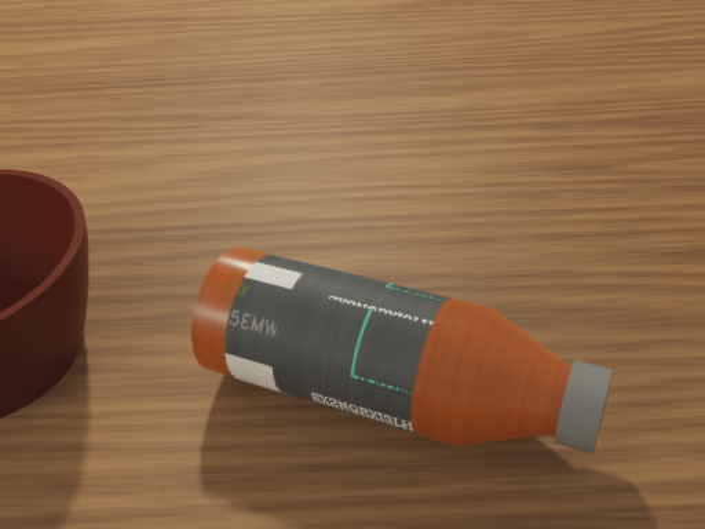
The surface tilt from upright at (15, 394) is 20°.
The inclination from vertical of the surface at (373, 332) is 61°.
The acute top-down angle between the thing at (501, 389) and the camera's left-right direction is 24°.
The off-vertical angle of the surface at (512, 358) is 64°.
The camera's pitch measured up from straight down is 50°.
